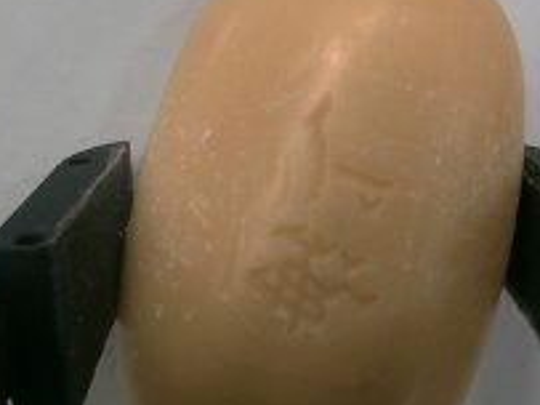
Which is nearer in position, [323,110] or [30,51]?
[323,110]

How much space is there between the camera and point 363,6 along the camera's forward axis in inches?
3.14

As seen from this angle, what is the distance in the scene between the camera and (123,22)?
110 millimetres

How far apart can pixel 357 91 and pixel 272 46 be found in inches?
0.55

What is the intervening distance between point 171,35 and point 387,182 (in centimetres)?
5.6

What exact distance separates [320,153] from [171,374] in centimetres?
3.7

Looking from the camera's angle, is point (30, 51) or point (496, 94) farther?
point (30, 51)

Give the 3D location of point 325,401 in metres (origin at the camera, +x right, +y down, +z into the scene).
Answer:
(0.007, 0.026, 0.077)

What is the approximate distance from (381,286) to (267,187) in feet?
0.065

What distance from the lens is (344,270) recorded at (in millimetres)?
75

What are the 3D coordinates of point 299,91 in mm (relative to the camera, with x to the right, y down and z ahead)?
(4, -15, 78)

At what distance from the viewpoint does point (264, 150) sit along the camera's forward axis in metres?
0.078

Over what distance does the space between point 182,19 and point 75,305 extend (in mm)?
59

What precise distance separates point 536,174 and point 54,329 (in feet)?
0.244

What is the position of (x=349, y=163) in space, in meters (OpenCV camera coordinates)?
(0.010, -0.005, 0.076)

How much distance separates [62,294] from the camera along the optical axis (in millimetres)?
73

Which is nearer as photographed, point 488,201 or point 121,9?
point 488,201

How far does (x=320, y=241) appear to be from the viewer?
75mm

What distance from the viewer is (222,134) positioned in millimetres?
81

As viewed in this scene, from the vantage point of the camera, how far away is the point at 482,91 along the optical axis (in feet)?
0.266

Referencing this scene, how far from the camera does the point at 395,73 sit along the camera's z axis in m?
0.077
